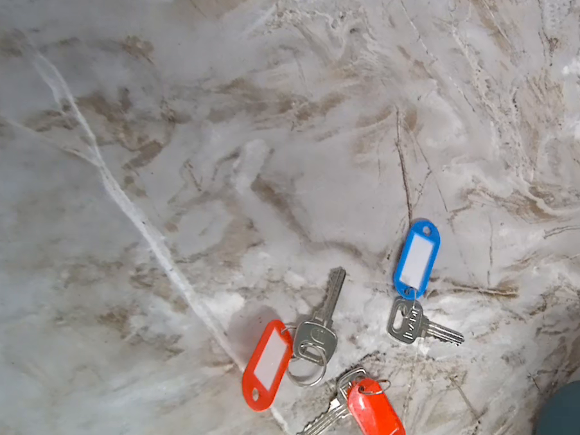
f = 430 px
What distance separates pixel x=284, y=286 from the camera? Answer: 0.238 m
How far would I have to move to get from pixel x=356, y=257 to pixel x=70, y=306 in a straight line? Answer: 0.137 m
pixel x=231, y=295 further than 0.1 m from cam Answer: yes
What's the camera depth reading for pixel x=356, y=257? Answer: 0.248 m
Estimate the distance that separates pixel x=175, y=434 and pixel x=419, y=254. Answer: 0.157 m
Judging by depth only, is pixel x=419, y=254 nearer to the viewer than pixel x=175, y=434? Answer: no
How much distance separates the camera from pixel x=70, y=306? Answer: 0.222 m
